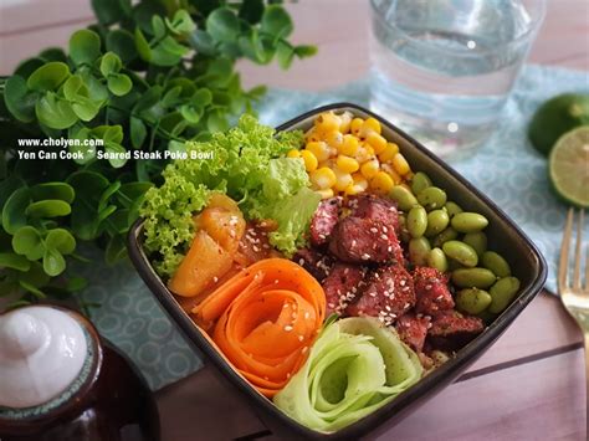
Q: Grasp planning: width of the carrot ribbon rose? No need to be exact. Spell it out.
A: forty-nine millimetres
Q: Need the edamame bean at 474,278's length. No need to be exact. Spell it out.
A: nineteen millimetres
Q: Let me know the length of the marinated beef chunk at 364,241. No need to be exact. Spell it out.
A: thirty millimetres
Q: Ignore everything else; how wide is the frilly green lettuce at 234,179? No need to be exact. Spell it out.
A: seventy-three millimetres
